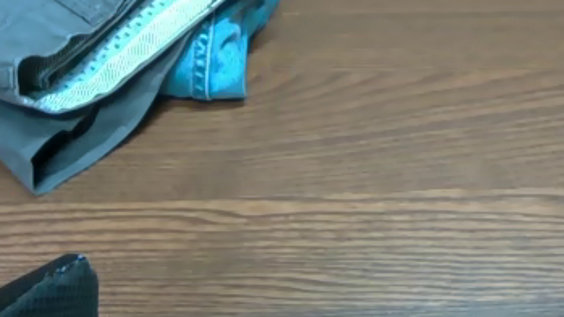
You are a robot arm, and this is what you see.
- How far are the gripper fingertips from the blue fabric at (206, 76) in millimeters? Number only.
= 287
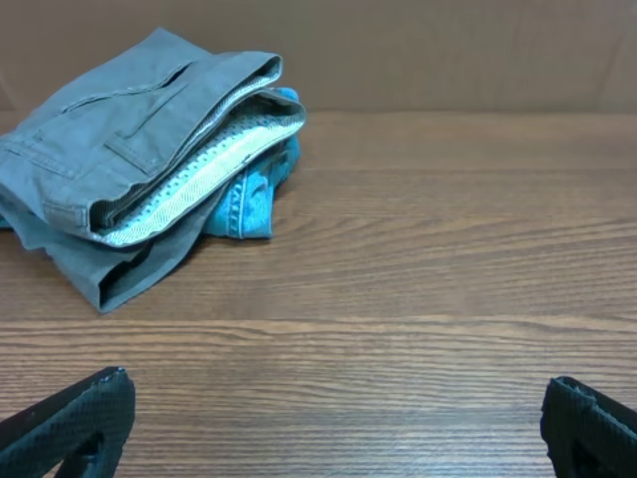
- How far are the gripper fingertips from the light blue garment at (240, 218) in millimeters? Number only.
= 285
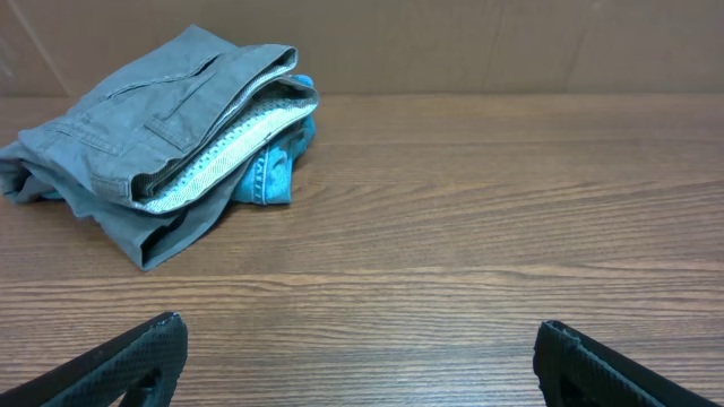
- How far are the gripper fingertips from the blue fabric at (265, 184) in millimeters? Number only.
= 287
